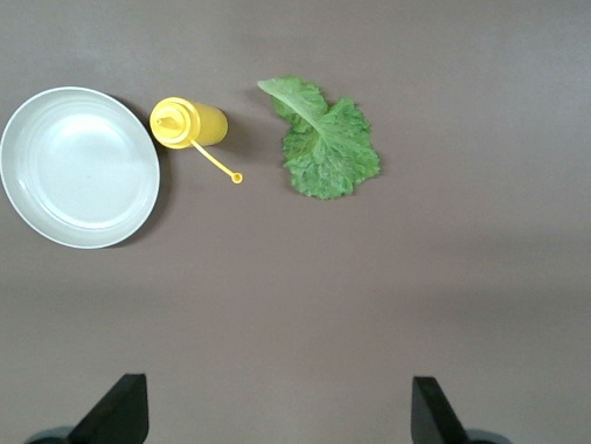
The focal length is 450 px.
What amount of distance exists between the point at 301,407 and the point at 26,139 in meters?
0.503

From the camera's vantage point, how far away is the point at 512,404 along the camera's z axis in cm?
61.7

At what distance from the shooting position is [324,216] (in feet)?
1.897

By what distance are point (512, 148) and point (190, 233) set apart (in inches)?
16.50

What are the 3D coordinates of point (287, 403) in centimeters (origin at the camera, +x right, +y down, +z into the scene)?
(-1.0, 25.7, 63.7)

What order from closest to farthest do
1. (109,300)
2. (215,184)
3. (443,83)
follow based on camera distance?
(443,83) → (215,184) → (109,300)

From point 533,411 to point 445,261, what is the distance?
25.9 centimetres

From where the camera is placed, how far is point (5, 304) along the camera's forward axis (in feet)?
2.069

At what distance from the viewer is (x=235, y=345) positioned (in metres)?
0.623

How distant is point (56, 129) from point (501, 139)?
1.801ft

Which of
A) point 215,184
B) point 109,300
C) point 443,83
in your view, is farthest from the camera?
point 109,300

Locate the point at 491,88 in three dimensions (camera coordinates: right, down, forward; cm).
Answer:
(23.6, -16.1, 53.3)

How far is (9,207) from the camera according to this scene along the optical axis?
60.1 cm

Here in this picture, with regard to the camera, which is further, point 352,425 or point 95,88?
point 352,425

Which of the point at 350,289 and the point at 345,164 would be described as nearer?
the point at 345,164

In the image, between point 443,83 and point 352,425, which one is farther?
point 352,425

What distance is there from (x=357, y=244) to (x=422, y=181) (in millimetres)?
114

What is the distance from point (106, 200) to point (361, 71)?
35.7 centimetres

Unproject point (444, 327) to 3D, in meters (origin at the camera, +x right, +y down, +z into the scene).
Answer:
(0.200, 0.142, 0.599)

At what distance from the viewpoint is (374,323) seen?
1.982 feet

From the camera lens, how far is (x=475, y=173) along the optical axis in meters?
0.555

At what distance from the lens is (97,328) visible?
0.630m

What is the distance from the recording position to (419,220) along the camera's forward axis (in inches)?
22.50
